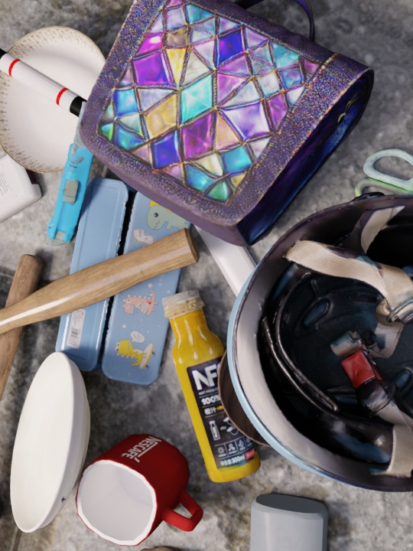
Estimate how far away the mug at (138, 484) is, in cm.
70.3
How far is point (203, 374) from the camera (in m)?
0.668
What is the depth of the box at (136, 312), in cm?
73.5
